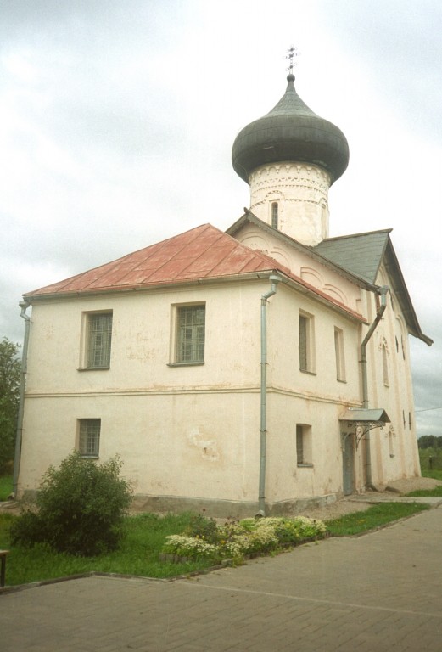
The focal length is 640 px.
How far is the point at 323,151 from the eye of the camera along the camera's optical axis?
917 inches

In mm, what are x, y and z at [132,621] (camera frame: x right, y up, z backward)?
(-793, -2650, -5715)

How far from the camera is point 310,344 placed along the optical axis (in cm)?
1611

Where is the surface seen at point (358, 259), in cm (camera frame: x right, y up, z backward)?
(462, 224, -2139)

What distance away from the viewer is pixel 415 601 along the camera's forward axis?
21.7ft

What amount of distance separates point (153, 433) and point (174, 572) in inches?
272

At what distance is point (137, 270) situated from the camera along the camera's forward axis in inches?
650

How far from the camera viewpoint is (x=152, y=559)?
863 centimetres

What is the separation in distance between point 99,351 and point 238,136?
11820 mm

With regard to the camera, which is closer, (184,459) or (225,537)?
(225,537)

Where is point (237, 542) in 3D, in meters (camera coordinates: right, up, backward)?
(0.23, -3.07, -9.01)

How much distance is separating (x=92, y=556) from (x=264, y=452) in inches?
201

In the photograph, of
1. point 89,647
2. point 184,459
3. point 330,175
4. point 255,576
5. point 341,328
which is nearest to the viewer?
point 89,647

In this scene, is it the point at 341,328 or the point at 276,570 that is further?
the point at 341,328

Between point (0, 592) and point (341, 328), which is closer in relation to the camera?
point (0, 592)

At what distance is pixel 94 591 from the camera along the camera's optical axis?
688cm

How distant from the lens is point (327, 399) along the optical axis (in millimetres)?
16609

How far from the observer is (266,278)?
45.7 feet

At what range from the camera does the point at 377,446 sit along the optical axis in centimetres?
2008

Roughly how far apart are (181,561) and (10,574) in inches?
84.7

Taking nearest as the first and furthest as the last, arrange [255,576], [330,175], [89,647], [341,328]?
[89,647] → [255,576] → [341,328] → [330,175]

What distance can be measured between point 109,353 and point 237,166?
11.6m

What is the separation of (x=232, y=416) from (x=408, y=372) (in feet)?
46.3
